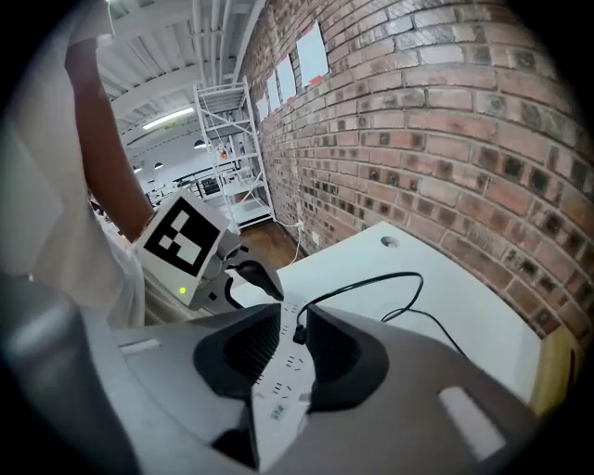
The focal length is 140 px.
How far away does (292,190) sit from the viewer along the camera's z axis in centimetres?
117.4

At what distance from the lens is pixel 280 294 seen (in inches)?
8.53

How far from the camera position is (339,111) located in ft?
1.463

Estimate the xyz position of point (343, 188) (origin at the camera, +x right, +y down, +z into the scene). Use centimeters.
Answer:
(22.7, -22.0, 62.3)

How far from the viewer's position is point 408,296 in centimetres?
23.9

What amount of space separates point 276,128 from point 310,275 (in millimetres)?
1224

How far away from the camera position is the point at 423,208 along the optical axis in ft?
1.073

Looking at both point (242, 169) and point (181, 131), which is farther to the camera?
point (181, 131)

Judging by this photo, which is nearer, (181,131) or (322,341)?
(322,341)

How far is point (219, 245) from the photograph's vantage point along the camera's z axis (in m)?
0.134

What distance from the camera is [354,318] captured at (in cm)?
8.0

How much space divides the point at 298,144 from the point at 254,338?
990 mm

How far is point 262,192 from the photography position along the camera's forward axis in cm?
238.2

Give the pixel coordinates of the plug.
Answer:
[300,333]

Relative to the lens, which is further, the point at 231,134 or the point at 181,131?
the point at 181,131

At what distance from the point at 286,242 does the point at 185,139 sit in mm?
4994

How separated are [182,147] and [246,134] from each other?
3517mm

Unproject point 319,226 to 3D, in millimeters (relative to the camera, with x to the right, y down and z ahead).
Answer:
(170, -60, 977)
